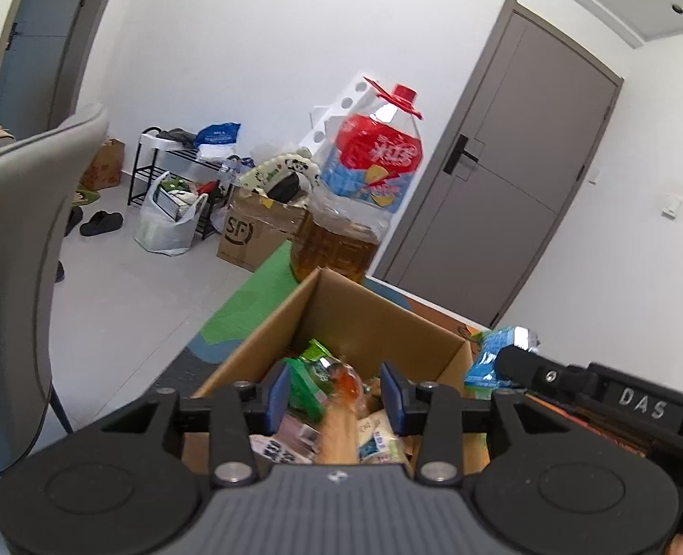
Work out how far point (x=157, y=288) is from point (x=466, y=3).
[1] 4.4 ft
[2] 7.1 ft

2

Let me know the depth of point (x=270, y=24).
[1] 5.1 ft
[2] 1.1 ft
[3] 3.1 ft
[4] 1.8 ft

1

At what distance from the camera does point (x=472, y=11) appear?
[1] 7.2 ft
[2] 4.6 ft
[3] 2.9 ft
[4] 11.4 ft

2

